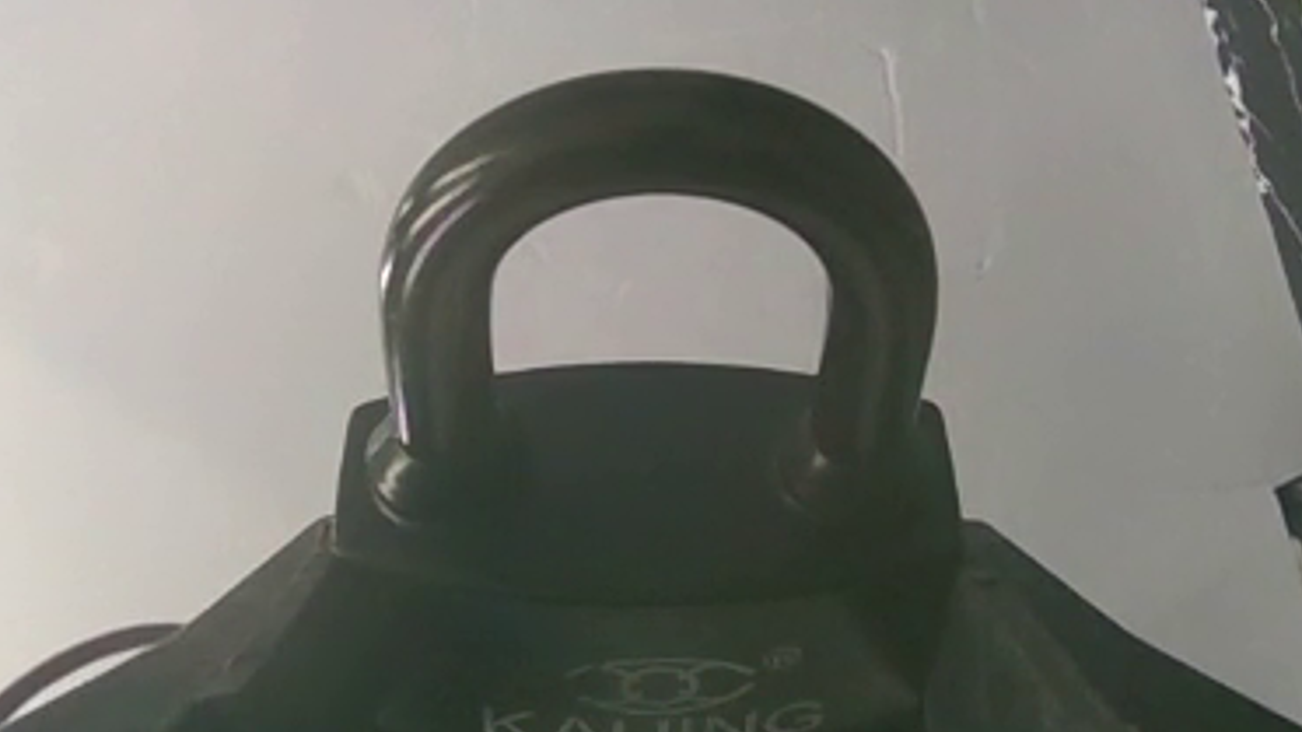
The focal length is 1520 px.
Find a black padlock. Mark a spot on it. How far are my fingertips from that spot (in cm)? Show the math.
Where the fingertips would meet: at (658, 543), depth: about 14.9 cm
Black padlock: at (649, 534), depth: about 13.2 cm
Ahead = object depth - fingertip depth = 13.2 - 14.9 = -1.7 cm
Right of the fingertips: about -0.1 cm
Down from the fingertips: about -0.3 cm
Straight-line distance = sqrt(ahead^2 + right^2 + down^2) = sqrt((-1.7)^2 + (-0.1)^2 + (-0.3)^2) = 1.7 cm
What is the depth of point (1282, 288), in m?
0.795
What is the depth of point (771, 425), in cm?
14.1
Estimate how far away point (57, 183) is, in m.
0.749
